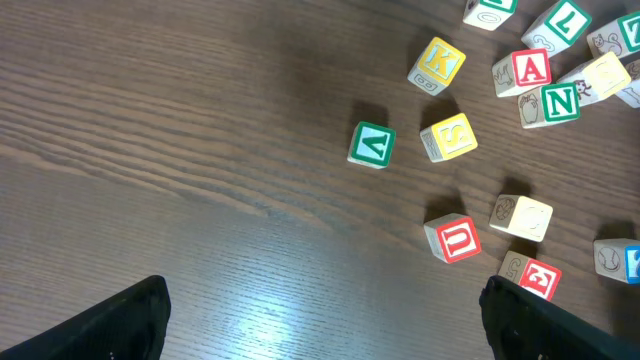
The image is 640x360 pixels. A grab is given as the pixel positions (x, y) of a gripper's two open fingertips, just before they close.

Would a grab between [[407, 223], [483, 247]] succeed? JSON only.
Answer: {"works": true}

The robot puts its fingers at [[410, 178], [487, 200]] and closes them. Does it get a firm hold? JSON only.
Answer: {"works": false, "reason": "misses"}

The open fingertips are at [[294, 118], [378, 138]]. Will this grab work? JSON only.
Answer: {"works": false, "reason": "finger_hits_object"}

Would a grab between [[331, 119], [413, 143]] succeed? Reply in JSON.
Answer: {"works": true}

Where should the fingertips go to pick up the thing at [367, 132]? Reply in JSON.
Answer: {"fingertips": [[338, 140], [398, 155]]}

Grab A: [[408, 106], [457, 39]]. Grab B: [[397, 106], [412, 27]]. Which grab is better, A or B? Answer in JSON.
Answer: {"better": "A", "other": "slips"}

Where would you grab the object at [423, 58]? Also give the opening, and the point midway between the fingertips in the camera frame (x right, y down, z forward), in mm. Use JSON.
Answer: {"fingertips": [[405, 53], [455, 88]], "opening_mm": 54, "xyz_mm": [94, -96, 282]}

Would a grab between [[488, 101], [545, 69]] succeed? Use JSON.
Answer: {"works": true}

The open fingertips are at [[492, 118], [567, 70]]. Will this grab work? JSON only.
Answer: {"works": false, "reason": "blocked"}

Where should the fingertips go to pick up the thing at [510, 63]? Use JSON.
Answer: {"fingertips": [[497, 52], [555, 134]]}

